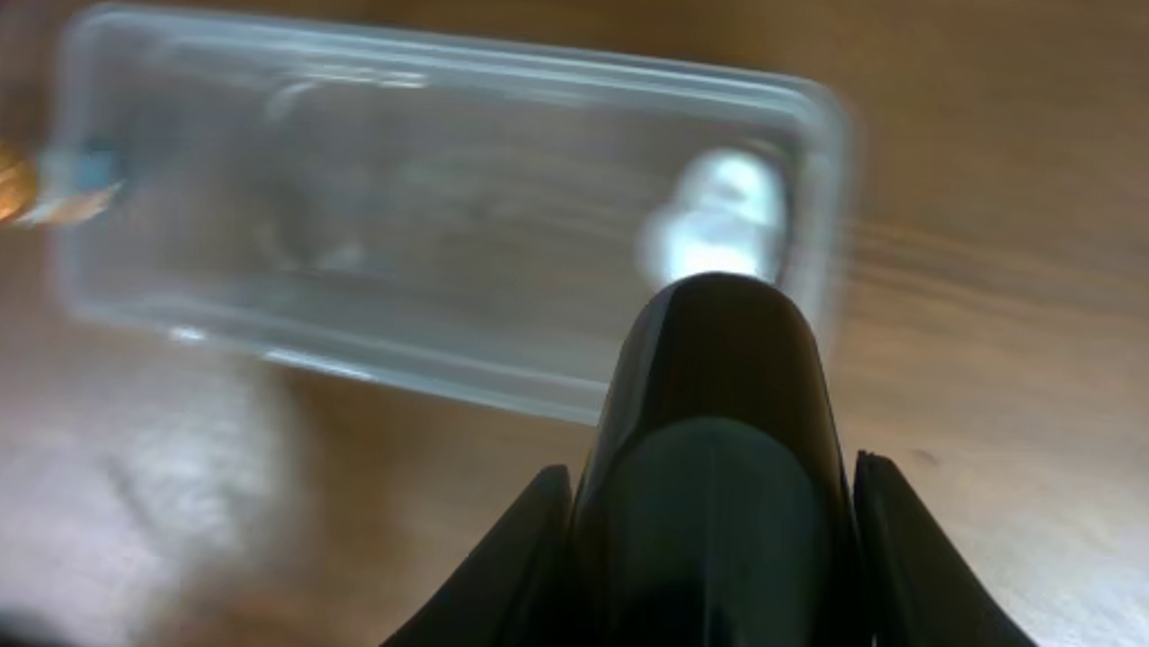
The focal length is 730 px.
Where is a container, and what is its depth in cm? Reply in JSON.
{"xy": [411, 208], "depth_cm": 38.6}
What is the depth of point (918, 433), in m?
0.345
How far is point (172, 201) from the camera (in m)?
0.415
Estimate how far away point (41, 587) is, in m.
0.449
